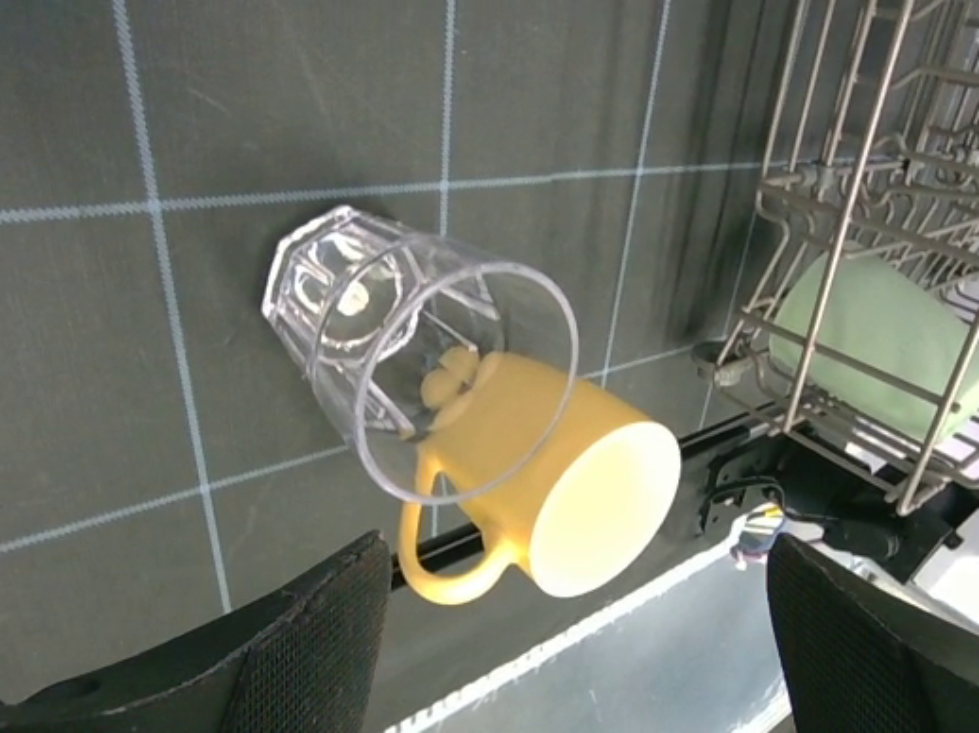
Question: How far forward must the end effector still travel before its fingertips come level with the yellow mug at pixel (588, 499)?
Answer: 8.6 cm in the pointing direction.

